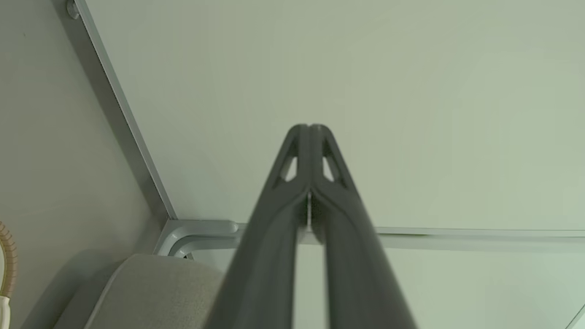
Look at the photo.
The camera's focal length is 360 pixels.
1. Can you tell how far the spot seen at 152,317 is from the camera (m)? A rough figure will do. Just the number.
0.61
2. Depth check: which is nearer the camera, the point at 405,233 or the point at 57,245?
point at 57,245
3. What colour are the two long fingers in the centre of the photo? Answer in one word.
Grey
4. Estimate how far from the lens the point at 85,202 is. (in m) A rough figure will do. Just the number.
0.71
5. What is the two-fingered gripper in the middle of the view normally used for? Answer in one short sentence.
It is normally used for grasping and holding objects.
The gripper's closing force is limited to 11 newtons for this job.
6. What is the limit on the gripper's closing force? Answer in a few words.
11 newtons
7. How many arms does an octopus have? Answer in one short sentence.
An octopus has eight arms.
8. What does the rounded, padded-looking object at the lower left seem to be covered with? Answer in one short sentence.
It seems to be covered with fabric.
